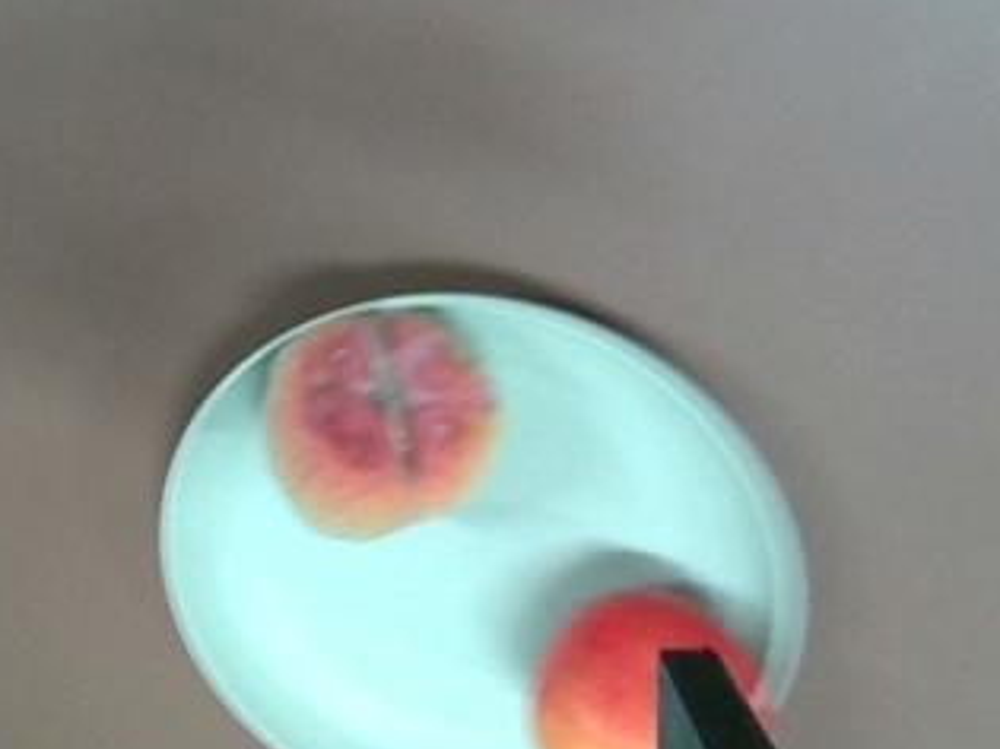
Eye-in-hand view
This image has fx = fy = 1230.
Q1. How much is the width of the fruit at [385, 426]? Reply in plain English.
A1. It's about 7.2 cm across.

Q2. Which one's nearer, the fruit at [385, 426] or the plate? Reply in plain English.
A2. The fruit, it seems.

